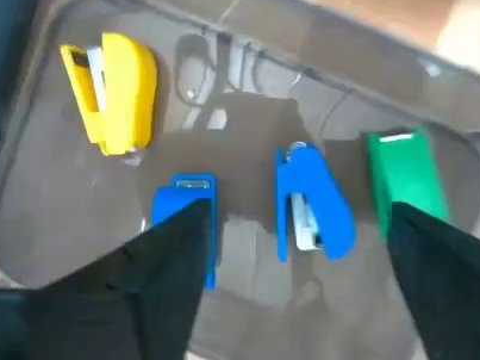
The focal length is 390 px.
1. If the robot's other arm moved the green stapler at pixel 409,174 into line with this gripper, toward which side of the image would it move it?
left
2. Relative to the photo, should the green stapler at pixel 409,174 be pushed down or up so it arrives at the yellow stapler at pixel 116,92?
up
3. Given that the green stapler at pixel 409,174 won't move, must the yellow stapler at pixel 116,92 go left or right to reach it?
right
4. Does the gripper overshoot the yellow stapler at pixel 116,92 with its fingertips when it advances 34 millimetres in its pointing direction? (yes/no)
yes
